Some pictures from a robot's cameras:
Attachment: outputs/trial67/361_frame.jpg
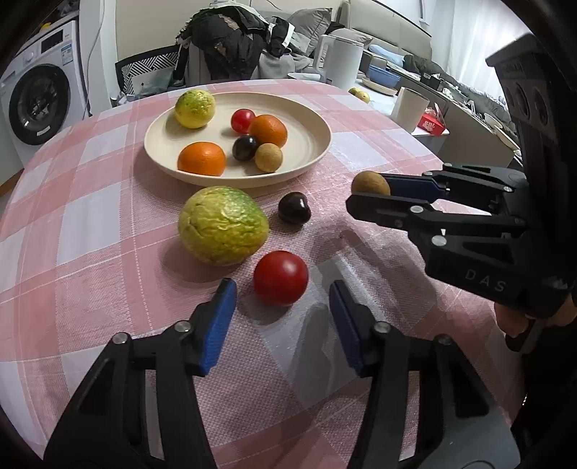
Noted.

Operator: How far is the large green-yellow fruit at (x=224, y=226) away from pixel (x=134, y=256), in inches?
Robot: ~3.3 inches
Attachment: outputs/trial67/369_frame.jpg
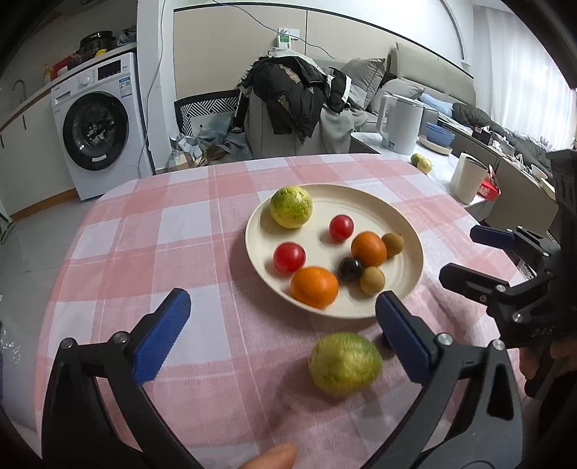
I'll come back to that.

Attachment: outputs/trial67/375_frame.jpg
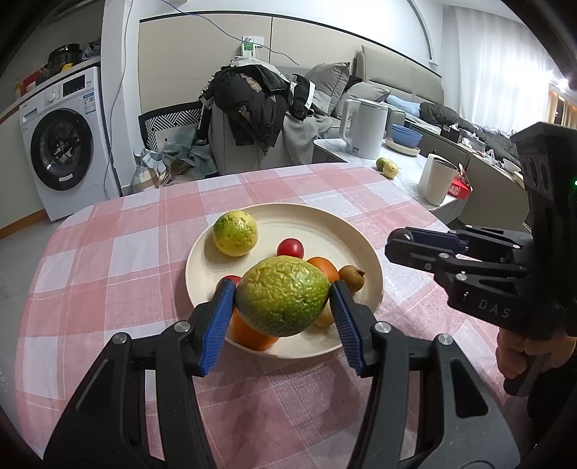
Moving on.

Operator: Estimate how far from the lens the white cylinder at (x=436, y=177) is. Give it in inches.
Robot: ~20.1 inches
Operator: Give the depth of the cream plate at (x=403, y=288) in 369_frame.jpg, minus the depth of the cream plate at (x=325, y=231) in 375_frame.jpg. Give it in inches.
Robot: -3.5 inches
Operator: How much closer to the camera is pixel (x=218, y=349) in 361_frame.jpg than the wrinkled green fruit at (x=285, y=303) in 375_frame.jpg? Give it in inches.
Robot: 0.8 inches
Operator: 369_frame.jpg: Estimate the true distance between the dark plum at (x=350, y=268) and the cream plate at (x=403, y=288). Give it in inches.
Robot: ~2.4 inches
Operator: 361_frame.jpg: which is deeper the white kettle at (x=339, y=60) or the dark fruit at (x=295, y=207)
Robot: the white kettle
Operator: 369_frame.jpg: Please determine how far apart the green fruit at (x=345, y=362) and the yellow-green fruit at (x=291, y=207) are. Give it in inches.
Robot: ~6.4 inches
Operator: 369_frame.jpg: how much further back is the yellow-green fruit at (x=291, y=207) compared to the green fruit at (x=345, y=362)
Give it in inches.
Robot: ~4.8 inches
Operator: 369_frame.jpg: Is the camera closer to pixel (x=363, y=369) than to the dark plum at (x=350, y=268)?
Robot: yes
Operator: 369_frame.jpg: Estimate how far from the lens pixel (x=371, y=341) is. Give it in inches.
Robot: ~6.5 inches
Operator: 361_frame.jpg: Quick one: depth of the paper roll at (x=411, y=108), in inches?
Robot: ~19.5 inches
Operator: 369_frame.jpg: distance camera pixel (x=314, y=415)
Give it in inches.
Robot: ~4.7 inches
